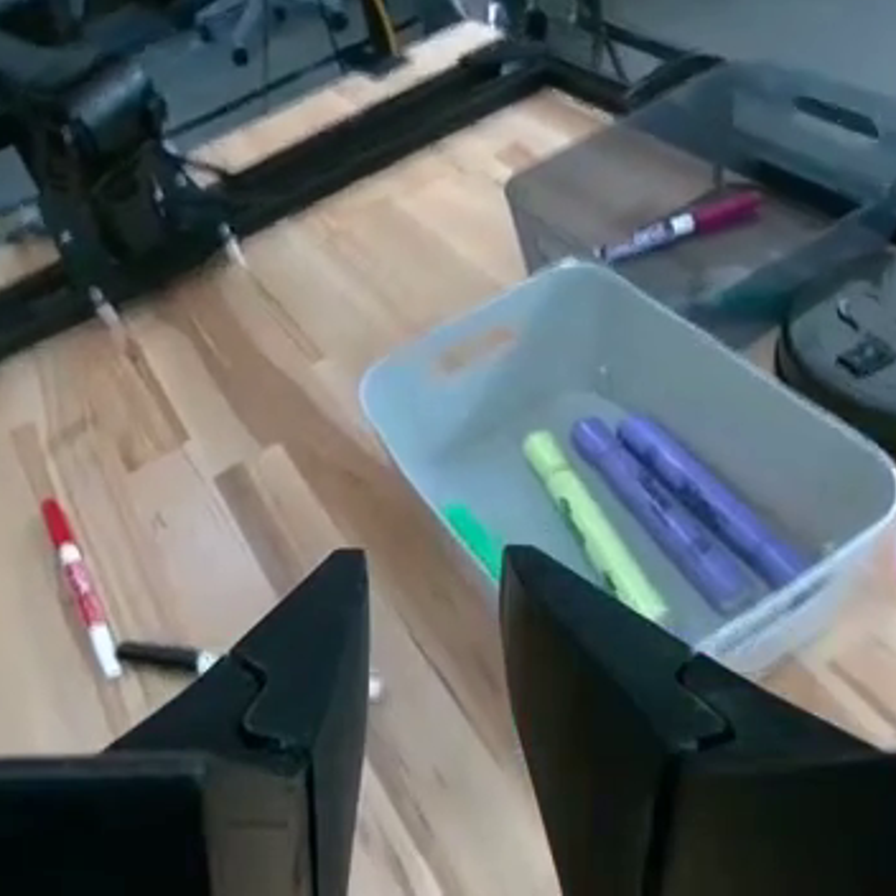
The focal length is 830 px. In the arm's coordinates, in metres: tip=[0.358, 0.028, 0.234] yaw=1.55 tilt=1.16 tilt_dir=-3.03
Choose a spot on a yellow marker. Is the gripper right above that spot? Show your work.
Yellow marker: at (612, 561)
Spot straight below the gripper: below the picture
Error right in the picture: about 0.034 m
Error up in the picture: about 0.153 m
Picture right, in the arm's axes = (cos(yaw), sin(yaw)) = (cos(1.55), sin(1.55)) = (0.021, 1.000)
Picture up, in the arm's axes = (-sin(yaw), cos(yaw)) = (-1.000, 0.021)
Move = error right * picture right + error up * picture up = 0.034 * (0.021, 1.000) + 0.153 * (-1.000, 0.021) = (-0.152, 0.037) m
Goal = tip + move = (0.358, 0.028) + (-0.152, 0.037) = (0.206, 0.065) m
Length of the move = sqrt((-0.152)^2 + 0.037^2) = 0.156 m
Lined up (within 0.02 m)? 0.156 >= 0.02, so no
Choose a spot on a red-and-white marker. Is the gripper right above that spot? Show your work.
Red-and-white marker: at (75, 566)
Spot straight below the gripper: below the picture
Error right in the picture: about -0.243 m
Error up in the picture: about 0.202 m
Picture right, in the arm's axes = (cos(yaw), sin(yaw)) = (cos(1.55), sin(1.55)) = (0.021, 1.000)
Picture up, in the arm's axes = (-sin(yaw), cos(yaw)) = (-1.000, 0.021)
Move = error right * picture right + error up * picture up = -0.243 * (0.021, 1.000) + 0.202 * (-1.000, 0.021) = (-0.207, -0.239) m
Goal = tip + move = (0.358, 0.028) + (-0.207, -0.239) = (0.151, -0.211) m
Length of the move = sqrt((-0.207)^2 + (-0.239)^2) = 0.316 m
Lined up (within 0.02 m)? 0.316 >= 0.02, so no
